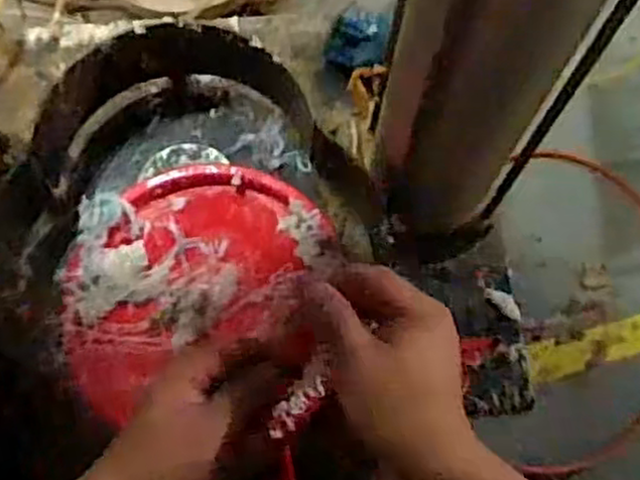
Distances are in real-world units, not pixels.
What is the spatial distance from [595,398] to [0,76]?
33.12 inches

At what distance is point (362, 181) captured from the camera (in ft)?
2.666

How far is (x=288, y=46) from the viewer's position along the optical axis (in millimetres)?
876

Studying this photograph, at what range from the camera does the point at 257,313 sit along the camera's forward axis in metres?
0.792

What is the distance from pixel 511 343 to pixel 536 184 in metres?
0.316

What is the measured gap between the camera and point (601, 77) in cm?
102.2

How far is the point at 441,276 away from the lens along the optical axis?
0.825 meters

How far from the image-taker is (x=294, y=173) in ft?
2.797

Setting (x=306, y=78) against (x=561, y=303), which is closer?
(x=306, y=78)

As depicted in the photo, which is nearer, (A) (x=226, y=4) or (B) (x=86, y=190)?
(B) (x=86, y=190)

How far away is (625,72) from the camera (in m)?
1.018

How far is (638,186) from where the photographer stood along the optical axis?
1050 millimetres

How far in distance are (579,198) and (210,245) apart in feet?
1.755

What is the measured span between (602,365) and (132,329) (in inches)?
23.56

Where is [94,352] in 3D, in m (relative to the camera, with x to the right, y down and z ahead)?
(-0.236, 0.118, 0.773)

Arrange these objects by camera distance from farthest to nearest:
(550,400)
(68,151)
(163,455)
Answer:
(550,400), (68,151), (163,455)

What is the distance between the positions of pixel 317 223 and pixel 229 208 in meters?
0.101

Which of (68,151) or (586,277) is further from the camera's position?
(586,277)

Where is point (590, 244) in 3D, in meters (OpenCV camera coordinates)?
(0.374, 0.006, 1.049)

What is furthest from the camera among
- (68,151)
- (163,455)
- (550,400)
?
(550,400)

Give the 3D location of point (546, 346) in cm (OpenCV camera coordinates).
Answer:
(29.8, 14.0, 99.4)

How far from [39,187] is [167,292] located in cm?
17.5

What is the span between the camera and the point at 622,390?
96.6 centimetres
